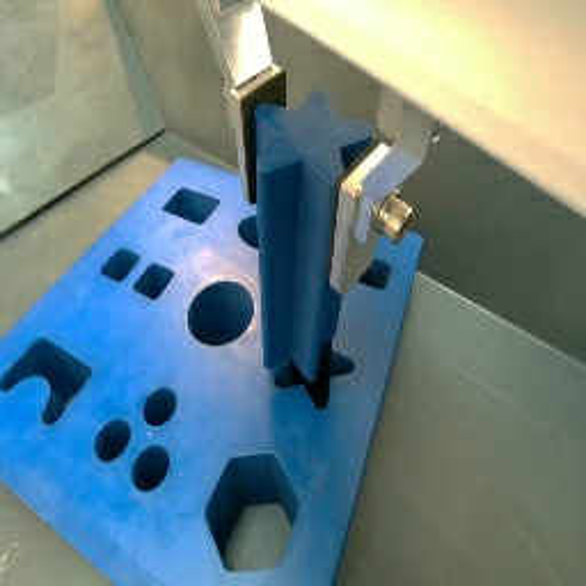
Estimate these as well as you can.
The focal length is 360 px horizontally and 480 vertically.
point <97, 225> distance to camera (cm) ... 37.3
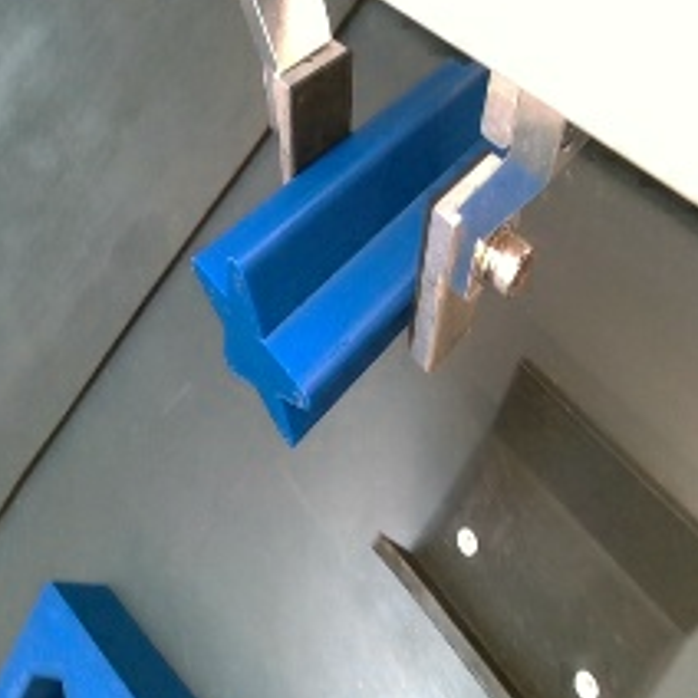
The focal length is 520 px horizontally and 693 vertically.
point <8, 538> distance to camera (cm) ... 39.1
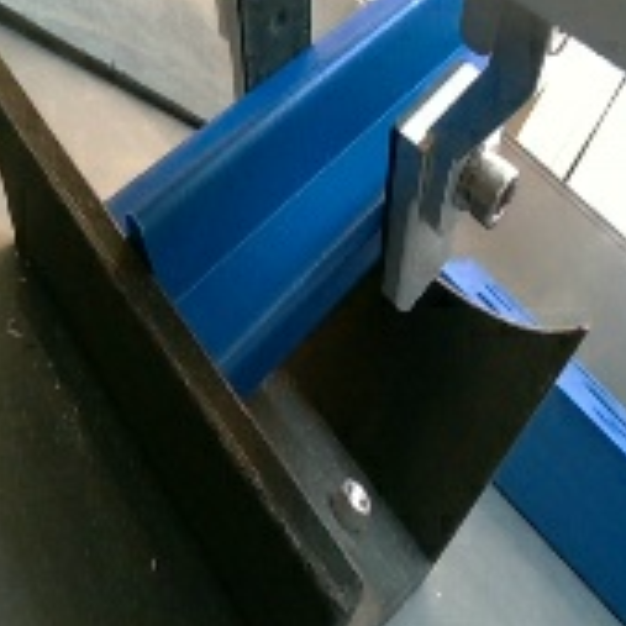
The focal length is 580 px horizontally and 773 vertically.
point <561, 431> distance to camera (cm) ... 28.1
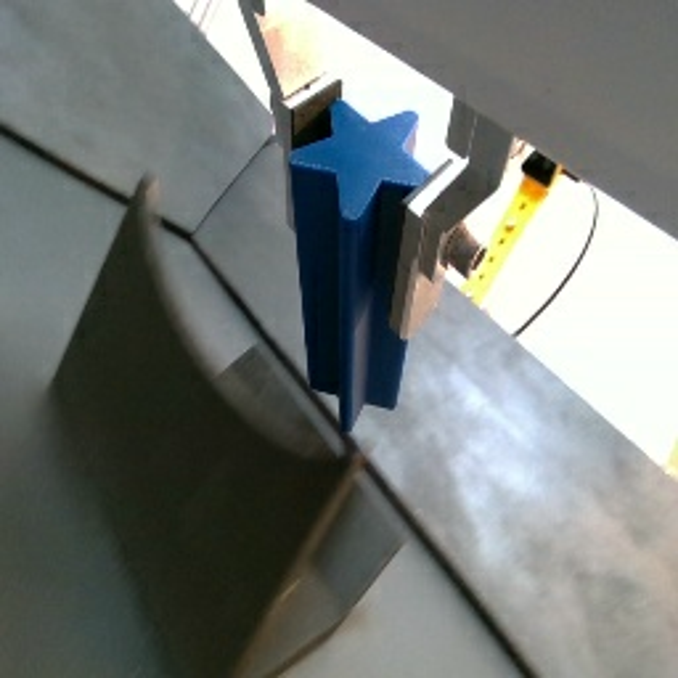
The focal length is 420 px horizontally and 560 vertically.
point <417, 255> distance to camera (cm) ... 10.9
